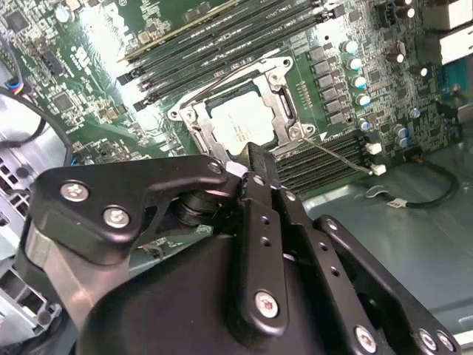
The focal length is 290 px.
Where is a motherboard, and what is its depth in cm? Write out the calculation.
Location: (143, 79)
Edge pixels: (31, 98), (438, 98)
Apparent size = 438 − 31 = 407 px
True size ≈ 32.5 cm
Distance = focal length × true size ÷ apparent size = 290 × 32.5 ÷ 407 = 23.2 cm
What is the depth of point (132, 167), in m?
0.090
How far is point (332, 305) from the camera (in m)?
0.071
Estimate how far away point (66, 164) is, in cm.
22.5
